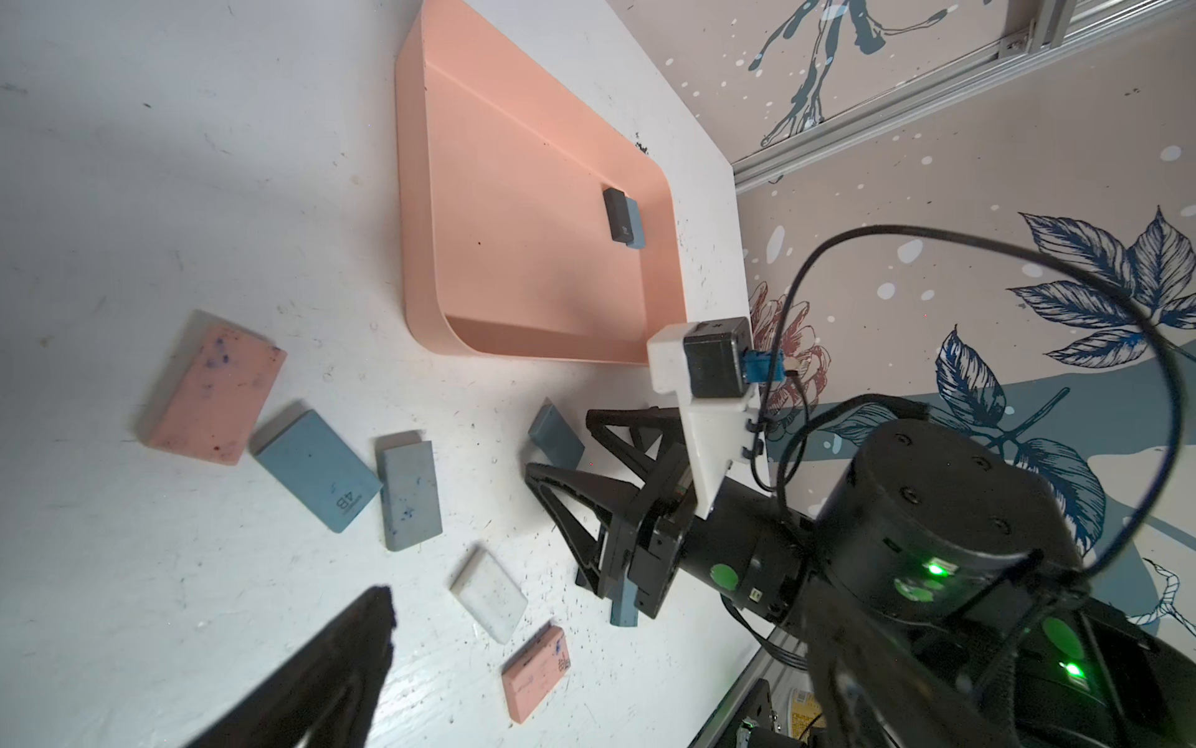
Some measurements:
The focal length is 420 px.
Question: Suppose a coordinate system puts the blue eraser seen at <313, 463> at a higher x than the black eraser seen at <612, 196>. Toward which image side, right or left, does x increase?
Answer: Left

Question: Would pushing the pink eraser seen at <213, 409> toward the black eraser seen at <612, 196> send it rightward in this image?
Answer: Yes

Question: In top-left-origin pixel coordinates, is the y of the black eraser seen at <612, 196> minus the y of the blue eraser seen at <313, 463> negative or positive?
Answer: Negative

